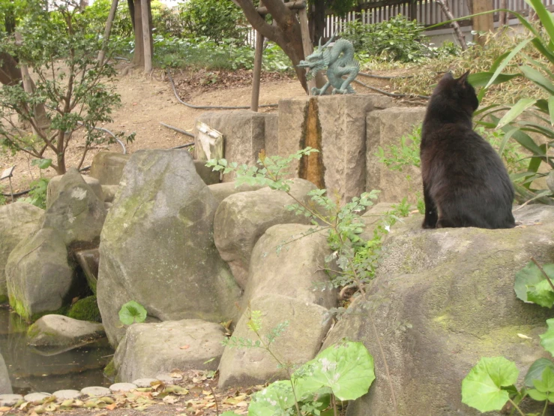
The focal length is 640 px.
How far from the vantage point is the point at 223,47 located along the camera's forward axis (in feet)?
50.8

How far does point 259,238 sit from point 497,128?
2.51m

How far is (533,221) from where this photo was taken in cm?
313

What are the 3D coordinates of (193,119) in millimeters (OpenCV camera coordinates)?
(-1538, -1628, 11859)

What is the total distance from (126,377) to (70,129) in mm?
5714

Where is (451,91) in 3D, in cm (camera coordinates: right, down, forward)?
(94, -62, 344)

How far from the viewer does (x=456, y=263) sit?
9.01 ft

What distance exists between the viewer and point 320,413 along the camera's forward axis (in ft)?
9.84

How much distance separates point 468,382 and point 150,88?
12.3m

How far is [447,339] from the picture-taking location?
8.53ft

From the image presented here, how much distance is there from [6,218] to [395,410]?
6736 millimetres

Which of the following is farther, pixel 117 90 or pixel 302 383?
pixel 117 90

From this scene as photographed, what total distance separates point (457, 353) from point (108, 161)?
25.3ft

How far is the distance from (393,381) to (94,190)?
6.17 metres

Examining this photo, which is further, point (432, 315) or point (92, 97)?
point (92, 97)

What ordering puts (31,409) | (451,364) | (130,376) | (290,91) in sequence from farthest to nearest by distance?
1. (290,91)
2. (130,376)
3. (31,409)
4. (451,364)

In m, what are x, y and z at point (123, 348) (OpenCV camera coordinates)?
(-1.26, 1.15, 5.25)

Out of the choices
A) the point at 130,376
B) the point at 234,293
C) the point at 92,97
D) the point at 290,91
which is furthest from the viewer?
the point at 290,91

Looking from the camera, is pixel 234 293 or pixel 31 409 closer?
pixel 31 409

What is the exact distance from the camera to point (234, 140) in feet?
27.5

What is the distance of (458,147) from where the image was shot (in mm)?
3098

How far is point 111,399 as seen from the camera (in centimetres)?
408

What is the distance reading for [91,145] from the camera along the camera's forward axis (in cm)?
1220
